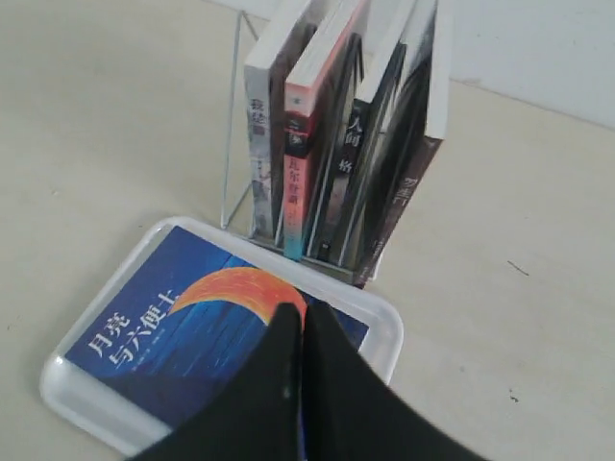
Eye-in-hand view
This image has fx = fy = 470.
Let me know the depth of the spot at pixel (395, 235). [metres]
About 0.48 m.

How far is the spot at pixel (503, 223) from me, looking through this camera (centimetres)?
Roughly 48 cm.

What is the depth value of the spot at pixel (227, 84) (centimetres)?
It's roughly 61 cm from the lens.

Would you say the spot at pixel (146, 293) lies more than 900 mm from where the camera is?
no

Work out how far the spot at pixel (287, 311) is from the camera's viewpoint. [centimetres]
The depth is 11 cm.

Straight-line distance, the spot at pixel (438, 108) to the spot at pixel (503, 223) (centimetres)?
roughly 25 cm

